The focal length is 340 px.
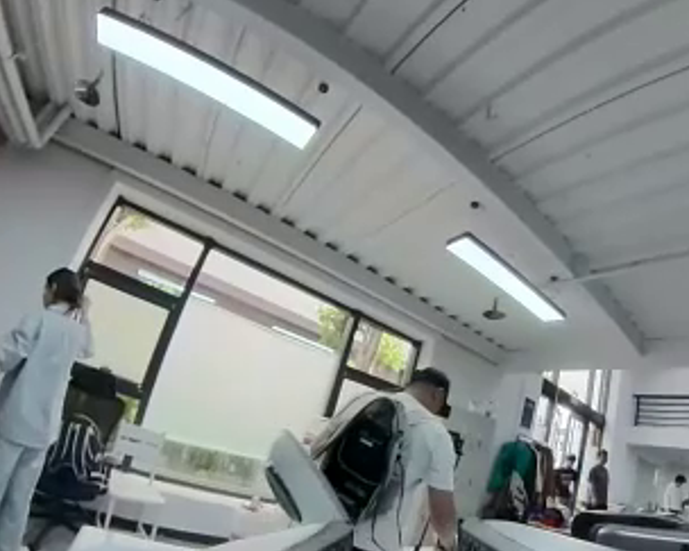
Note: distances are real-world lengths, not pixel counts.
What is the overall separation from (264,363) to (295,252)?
1.143 meters

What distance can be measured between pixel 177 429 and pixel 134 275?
146.3cm

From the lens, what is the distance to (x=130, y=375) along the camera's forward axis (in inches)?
111.39

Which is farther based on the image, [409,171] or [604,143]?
[409,171]

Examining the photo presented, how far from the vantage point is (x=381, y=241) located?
3.133 metres

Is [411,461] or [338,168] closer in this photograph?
[411,461]

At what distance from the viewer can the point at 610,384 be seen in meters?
4.323

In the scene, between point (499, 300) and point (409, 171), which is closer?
point (409, 171)

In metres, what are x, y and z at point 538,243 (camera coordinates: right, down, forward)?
(1.255, -0.255, 2.047)

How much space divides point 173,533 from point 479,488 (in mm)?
3273

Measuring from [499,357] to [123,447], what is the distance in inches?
175.49

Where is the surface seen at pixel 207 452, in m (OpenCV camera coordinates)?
(-1.361, 1.600, 2.909)

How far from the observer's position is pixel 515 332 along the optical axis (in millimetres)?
3817

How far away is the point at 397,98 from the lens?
5.461 feet

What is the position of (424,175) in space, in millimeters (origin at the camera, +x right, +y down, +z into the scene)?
(513, -674, 2242)

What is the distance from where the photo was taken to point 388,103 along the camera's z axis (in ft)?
5.343

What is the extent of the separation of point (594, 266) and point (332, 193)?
216.4 cm

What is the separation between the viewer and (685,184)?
1.359 meters

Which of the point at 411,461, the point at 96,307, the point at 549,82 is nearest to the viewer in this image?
the point at 411,461

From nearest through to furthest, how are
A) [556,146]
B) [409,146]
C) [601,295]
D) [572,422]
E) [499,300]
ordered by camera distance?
[556,146] < [409,146] < [601,295] < [499,300] < [572,422]

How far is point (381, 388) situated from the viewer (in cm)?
383.6

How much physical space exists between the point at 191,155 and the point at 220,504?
3000mm

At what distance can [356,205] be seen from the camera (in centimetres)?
279.8
